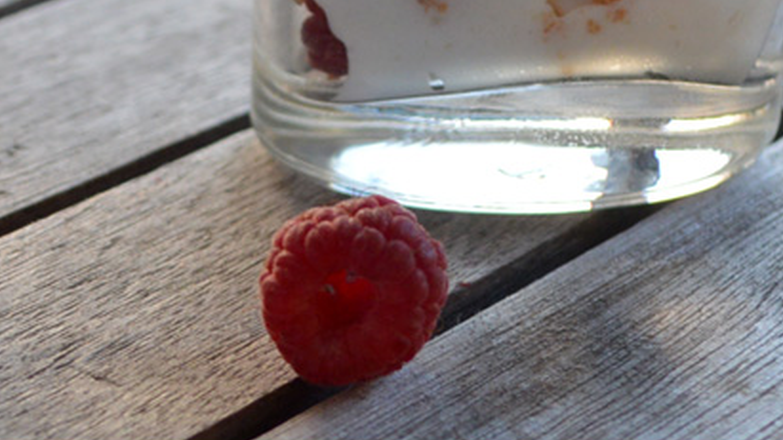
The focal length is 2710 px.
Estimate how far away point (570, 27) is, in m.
0.320
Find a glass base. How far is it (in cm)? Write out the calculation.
Position in the image: (522, 143)
Opposite edges: (263, 143), (774, 136)
Apparent size = sqrt((774 - 263)^2 + (143 - 136)^2) = 511 px
True size ≈ 6.2 cm
Depth = focal length * true size / apparent size = 2710 * 6.2 / 511 = 32.9 cm
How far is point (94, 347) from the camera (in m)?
0.301
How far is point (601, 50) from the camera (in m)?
0.322
